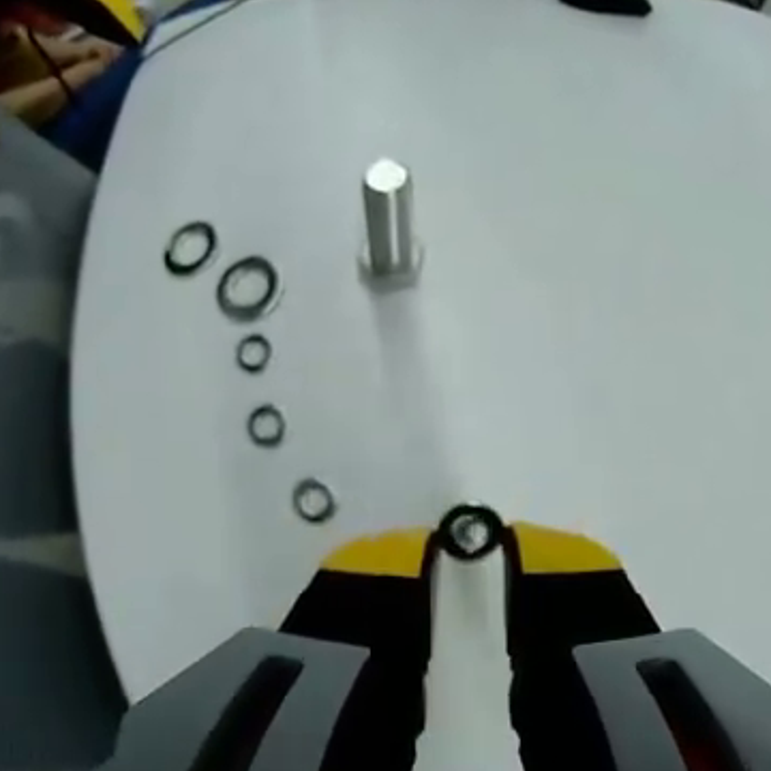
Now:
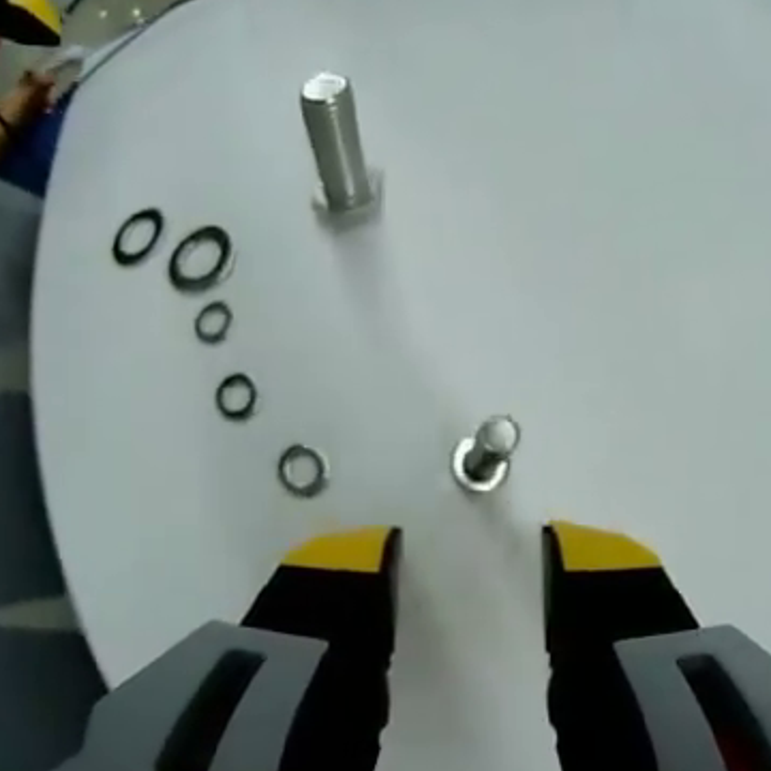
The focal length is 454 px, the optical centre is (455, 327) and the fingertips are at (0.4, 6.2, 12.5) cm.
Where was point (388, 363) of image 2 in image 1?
[406, 423]
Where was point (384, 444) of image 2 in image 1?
[390, 491]
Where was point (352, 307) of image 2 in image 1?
[383, 364]
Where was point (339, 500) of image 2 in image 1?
[344, 530]
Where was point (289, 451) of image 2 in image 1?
[305, 484]
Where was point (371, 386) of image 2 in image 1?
[387, 441]
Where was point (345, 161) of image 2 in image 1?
[395, 239]
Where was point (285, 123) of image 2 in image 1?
[343, 173]
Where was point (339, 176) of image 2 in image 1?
[387, 248]
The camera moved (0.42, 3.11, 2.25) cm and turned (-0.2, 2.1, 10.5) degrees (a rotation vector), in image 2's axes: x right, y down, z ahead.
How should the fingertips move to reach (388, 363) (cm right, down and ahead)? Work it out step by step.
In image 1: (406, 423)
Lens distortion: small
Corrected for the turn = (406, 423) rotated by (0.2, -2.1, -10.5) degrees = (408, 431)
Parallax in y = 431 - 363 = 68 px
Pixels from centre = 431 - 327 = 104 px
Depth = (focal length * move down - pixels from centre * move ahead) / parallax = (454 * 3.11 - 104 * 2.25) / 68 = (1411.94 - 234) / 68 = 1177.94 / 68 = 17.3 cm
Right of the camera = (x - centre x) * depth / focal length = (388 - 455) * 17.3 / 454 = -2.6 cm
Down from the camera = (y - centre y) * depth / focal length = (363 - 327) * 17.3 / 454 = 1.4 cm
Offset = (right, down, depth) - fingertips = (-2.6, 1.4, 17.3) - (0.4, 6.2, 12.5) = (-3.0, -4.8, 4.8) cm
Would closing now pinch that exact spot? no
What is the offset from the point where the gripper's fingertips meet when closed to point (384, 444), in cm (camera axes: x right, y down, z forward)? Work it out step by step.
In image 1: (390, 491)
Lens distortion: too large to triangulate
Depth ≈ 15.4 cm
Right of the camera ≈ -2.5 cm
Down from the camera ≈ 4.1 cm
Offset = (right, down, depth) - fingertips = (-2.5, 4.1, 15.4) - (0.4, 6.2, 12.5) = (-2.9, -2.1, 2.9) cm
Would closing now pinch that exact spot? no
